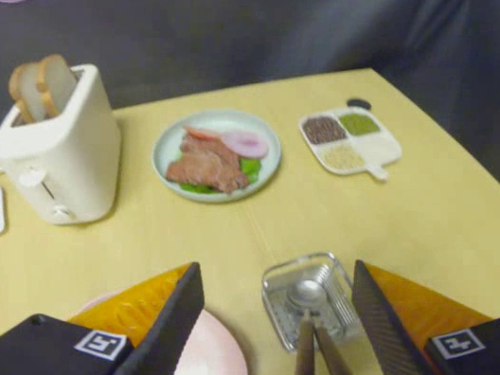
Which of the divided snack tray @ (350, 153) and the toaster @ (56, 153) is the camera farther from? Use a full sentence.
Between the divided snack tray @ (350, 153) and the toaster @ (56, 153), the greater distance from the camera belongs to the divided snack tray.

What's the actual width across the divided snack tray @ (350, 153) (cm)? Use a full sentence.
The divided snack tray @ (350, 153) is roughly 17.8 cm across.

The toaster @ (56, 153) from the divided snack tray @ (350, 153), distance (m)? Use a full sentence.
The estimated distance from the divided snack tray @ (350, 153) to the toaster @ (56, 153) is 0.424 m.

